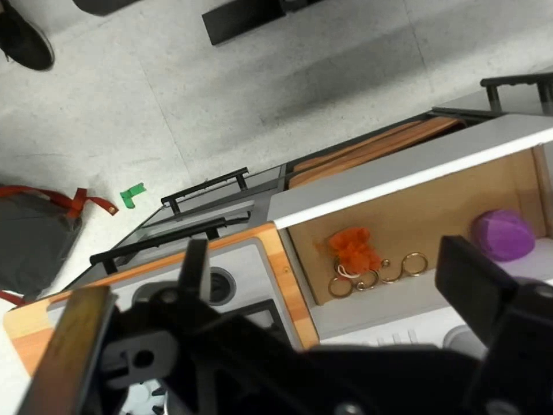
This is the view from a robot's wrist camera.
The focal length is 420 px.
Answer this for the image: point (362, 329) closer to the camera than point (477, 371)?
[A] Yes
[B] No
B

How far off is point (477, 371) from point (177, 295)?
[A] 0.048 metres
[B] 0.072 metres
B

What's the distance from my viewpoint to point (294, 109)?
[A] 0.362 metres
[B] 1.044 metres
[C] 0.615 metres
B

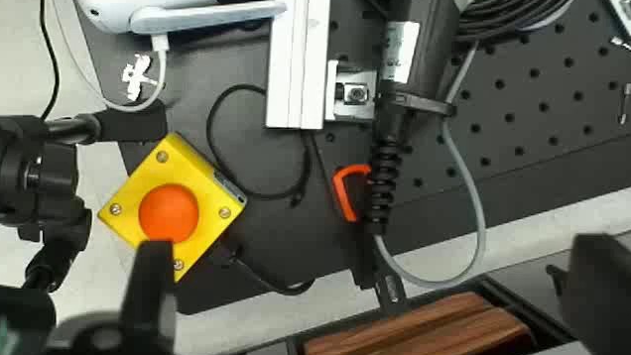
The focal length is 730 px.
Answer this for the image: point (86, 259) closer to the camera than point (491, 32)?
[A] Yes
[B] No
B

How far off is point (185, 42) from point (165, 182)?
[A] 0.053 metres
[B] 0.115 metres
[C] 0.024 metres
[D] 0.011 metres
B

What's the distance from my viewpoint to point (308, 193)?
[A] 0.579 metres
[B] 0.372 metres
A

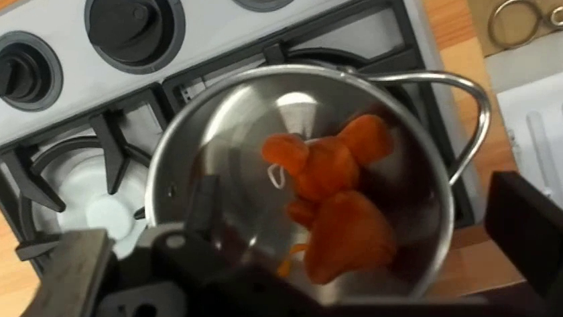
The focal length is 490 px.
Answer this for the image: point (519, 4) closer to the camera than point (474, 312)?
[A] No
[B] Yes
A

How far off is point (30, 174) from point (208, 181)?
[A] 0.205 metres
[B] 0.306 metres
A

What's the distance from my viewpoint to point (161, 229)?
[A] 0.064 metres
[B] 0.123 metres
B

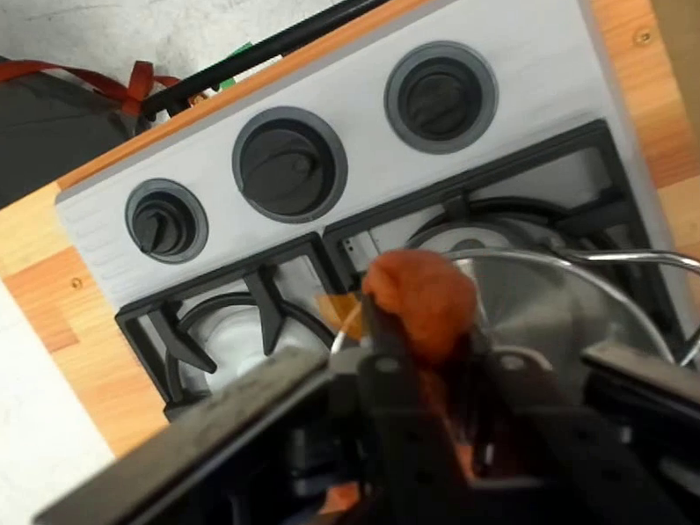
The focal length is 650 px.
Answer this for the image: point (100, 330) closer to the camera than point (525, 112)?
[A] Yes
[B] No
B

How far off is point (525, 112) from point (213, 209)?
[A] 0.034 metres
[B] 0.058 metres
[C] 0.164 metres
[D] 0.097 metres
C

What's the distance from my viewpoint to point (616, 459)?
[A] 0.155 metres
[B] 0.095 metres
B

